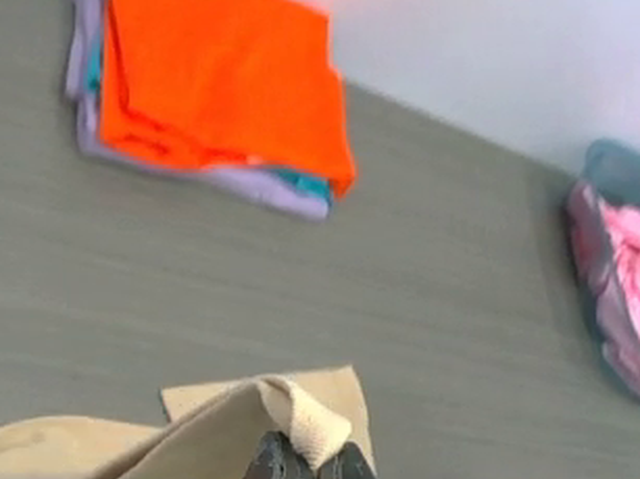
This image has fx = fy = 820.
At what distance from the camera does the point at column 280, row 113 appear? 76.4cm.
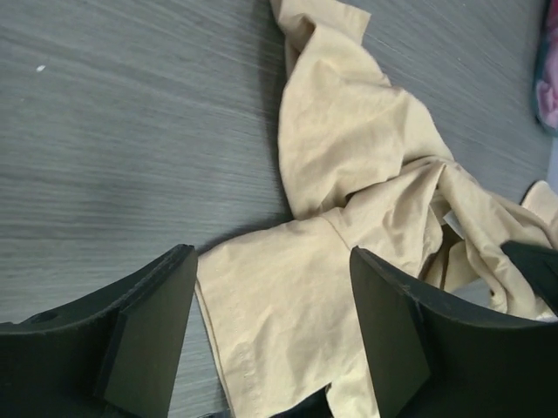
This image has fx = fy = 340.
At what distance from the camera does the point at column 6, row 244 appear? 16.9cm.
